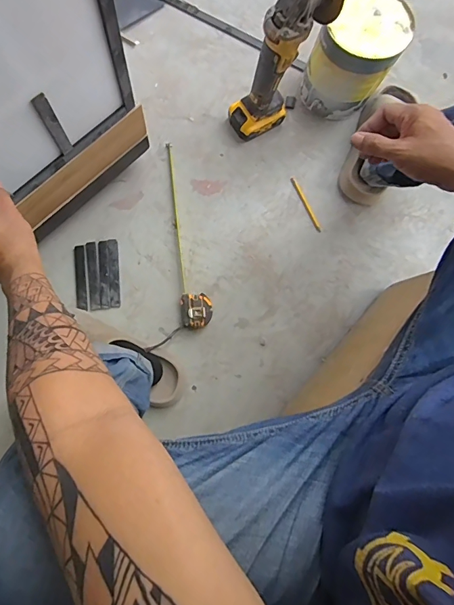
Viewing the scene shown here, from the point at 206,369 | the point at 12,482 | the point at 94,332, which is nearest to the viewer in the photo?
the point at 12,482

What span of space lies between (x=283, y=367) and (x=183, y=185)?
1.431ft

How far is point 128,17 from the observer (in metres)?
0.887

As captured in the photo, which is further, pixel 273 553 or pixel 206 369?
pixel 206 369

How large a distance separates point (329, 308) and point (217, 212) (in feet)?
1.003

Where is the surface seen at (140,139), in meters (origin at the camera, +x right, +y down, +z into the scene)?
(-0.173, -0.328, 0.754)

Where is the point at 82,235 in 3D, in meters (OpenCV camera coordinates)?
(-0.308, -0.144, 0.821)

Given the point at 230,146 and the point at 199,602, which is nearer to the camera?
the point at 199,602

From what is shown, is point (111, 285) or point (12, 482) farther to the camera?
point (111, 285)

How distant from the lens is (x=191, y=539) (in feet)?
0.765

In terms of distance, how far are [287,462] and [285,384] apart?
40.9 cm

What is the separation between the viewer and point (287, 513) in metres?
0.400

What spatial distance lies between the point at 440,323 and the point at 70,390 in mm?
391

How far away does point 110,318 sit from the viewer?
2.666ft

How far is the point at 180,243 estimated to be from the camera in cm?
85.2

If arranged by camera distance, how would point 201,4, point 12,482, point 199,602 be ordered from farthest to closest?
point 201,4
point 12,482
point 199,602

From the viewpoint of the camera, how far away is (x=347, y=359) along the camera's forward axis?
0.725 m

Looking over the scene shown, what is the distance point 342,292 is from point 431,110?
46.3 centimetres

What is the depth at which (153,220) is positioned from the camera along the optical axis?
0.846m

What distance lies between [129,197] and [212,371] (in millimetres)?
405

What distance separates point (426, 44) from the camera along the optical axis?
0.951 m

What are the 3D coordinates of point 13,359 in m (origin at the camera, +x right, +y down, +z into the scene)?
(-0.195, 0.051, 0.360)

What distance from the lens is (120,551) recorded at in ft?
0.753
